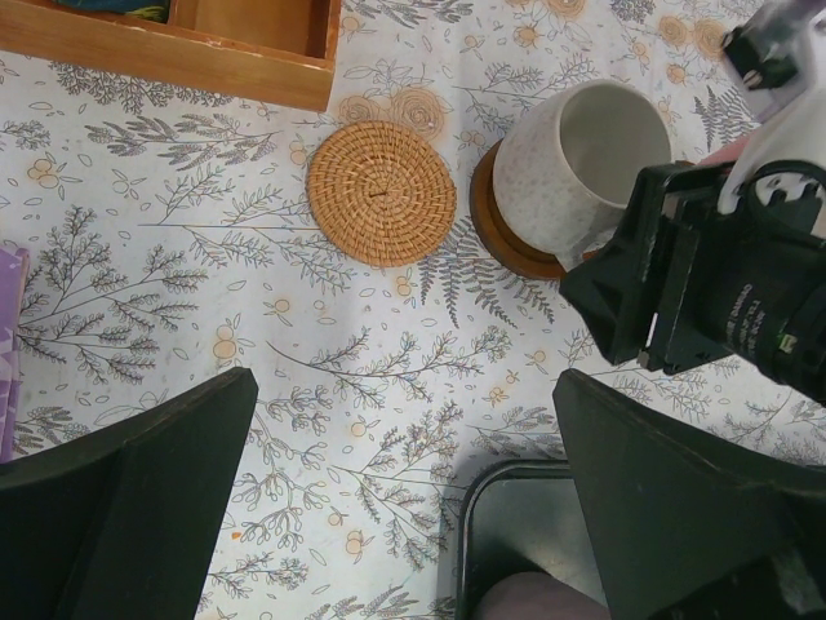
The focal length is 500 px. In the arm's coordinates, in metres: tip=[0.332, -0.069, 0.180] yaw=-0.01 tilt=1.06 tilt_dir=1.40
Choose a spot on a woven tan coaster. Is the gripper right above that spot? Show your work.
Woven tan coaster: pixel (382, 194)
Where the gripper would land: (333, 390)
Gap right in the image: about 0.028 m
Gap up in the image: about 0.126 m
Image right, in the arm's axes = (cos(yaw), sin(yaw)) = (cos(-0.01), sin(-0.01)) = (1.000, -0.010)
Image up, in the arm's axes = (-sin(yaw), cos(yaw)) = (0.010, 1.000)
Move = gap right * image right + gap up * image up = 0.028 * (1.000, -0.010) + 0.126 * (0.010, 1.000) = (0.029, 0.126) m
Goal = tip + move = (0.332, -0.069) + (0.029, 0.126) = (0.361, 0.057) m
Distance to move = sqrt(0.029^2 + 0.126^2) = 0.129 m
Lined up (within 0.02 m)? 0.129 >= 0.02, so no
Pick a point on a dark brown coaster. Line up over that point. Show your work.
Dark brown coaster: pixel (497, 238)
Where the gripper would land: (333, 390)
Gap right in the image: about 0.106 m
Gap up in the image: about 0.102 m
Image right, in the arm's axes = (cos(yaw), sin(yaw)) = (cos(-0.01), sin(-0.01)) = (1.000, -0.010)
Image up, in the arm's axes = (-sin(yaw), cos(yaw)) = (0.010, 1.000)
Move = gap right * image right + gap up * image up = 0.106 * (1.000, -0.010) + 0.102 * (0.010, 1.000) = (0.107, 0.101) m
Goal = tip + move = (0.332, -0.069) + (0.107, 0.101) = (0.439, 0.032) m
Distance to move = sqrt(0.107^2 + 0.101^2) = 0.147 m
Lined up to begin with (within 0.02 m)? 0.147 >= 0.02, so no
